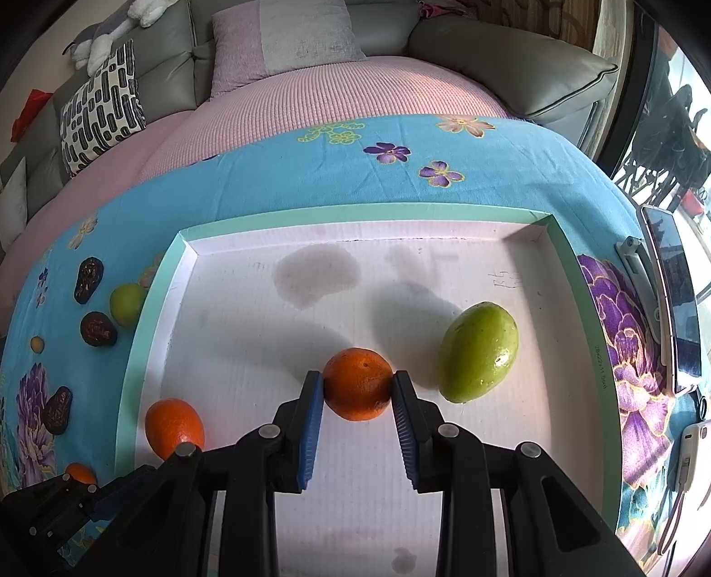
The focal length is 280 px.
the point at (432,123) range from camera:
30.5 centimetres
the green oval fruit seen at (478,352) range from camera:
11.6 centimetres
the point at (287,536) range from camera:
10.2 centimetres
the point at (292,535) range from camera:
10.2 centimetres
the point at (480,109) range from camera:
37.3 centimetres
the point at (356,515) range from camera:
10.8 centimetres
